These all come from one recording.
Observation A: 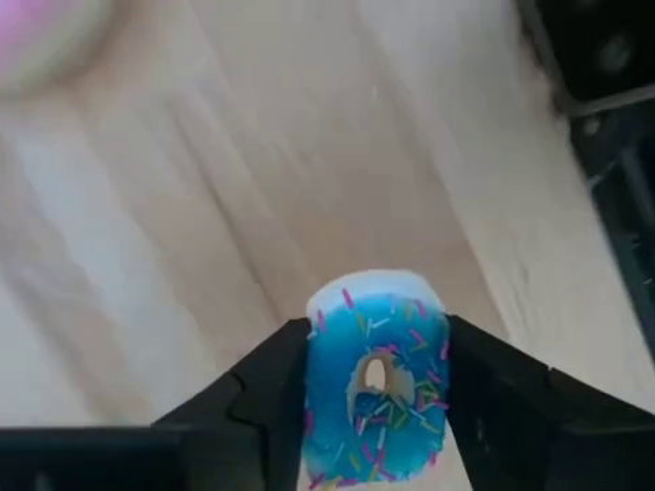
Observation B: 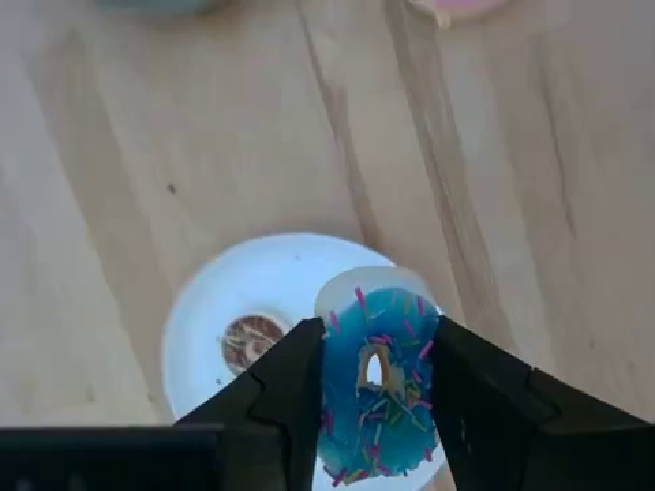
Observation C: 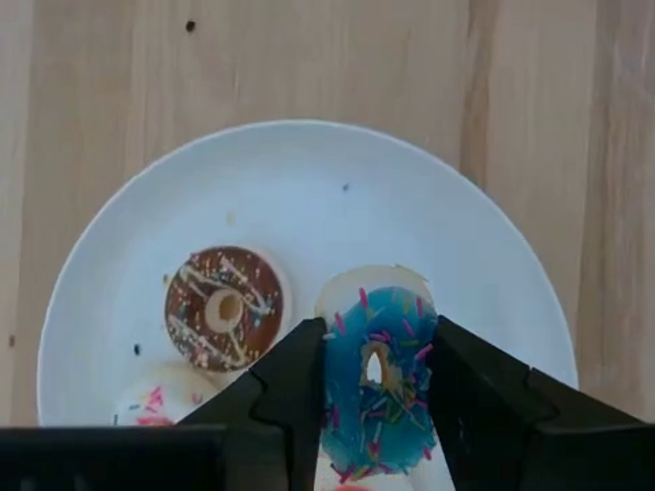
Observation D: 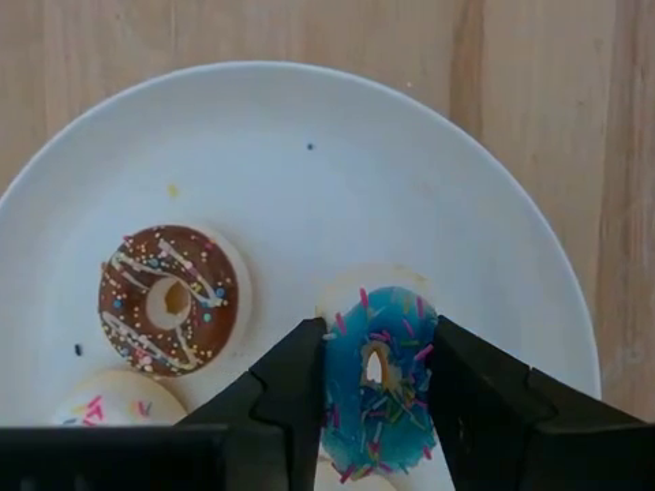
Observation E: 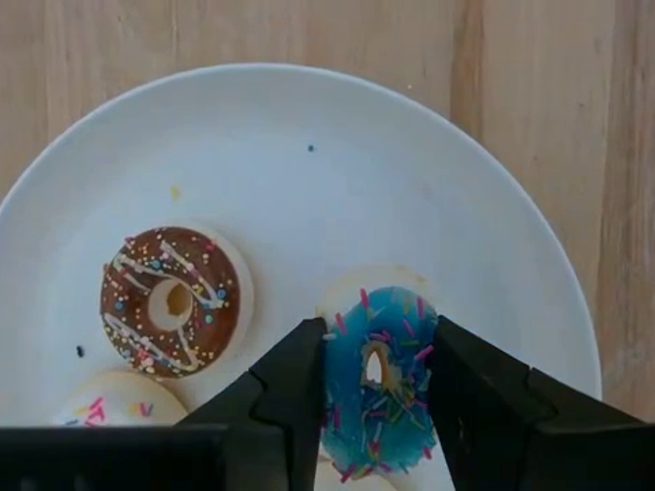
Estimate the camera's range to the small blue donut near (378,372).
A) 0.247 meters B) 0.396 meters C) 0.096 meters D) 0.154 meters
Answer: C) 0.096 meters
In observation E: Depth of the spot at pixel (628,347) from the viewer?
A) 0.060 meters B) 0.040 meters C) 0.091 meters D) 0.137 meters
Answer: D) 0.137 meters
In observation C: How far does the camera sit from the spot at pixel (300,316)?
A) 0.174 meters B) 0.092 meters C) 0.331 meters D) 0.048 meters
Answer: A) 0.174 meters
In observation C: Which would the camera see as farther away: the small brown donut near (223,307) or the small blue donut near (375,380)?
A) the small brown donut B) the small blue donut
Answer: A) the small brown donut
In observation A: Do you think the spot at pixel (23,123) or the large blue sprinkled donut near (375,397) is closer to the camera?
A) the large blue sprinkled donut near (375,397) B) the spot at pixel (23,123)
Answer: A) the large blue sprinkled donut near (375,397)
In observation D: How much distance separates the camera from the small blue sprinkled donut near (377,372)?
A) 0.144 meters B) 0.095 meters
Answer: B) 0.095 meters
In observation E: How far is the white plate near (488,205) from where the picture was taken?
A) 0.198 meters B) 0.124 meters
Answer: B) 0.124 meters
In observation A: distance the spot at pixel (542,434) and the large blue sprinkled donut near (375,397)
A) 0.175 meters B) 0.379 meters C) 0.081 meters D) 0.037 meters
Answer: D) 0.037 meters
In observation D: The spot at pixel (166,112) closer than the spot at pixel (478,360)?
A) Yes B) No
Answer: B) No
